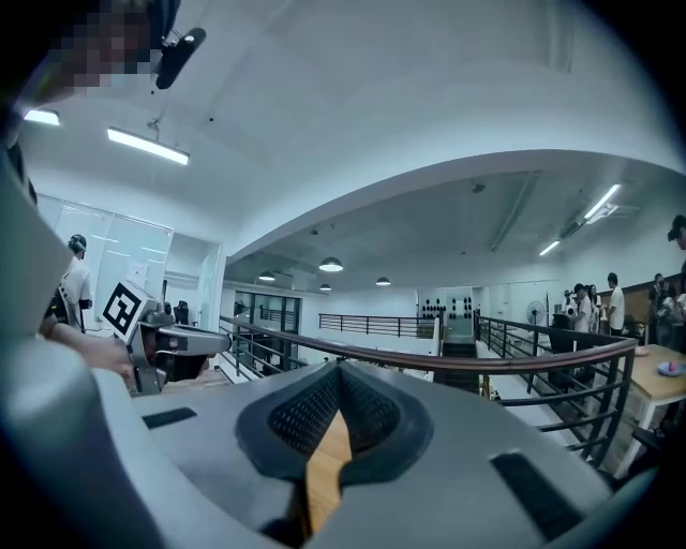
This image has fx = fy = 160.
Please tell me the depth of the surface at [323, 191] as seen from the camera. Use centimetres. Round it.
137 cm.
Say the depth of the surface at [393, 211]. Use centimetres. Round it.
332 cm.
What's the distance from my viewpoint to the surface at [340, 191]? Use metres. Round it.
1.24 m.
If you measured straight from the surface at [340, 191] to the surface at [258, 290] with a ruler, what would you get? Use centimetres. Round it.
558 cm.
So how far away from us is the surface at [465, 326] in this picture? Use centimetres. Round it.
608 cm.
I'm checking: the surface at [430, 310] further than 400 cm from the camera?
Yes.
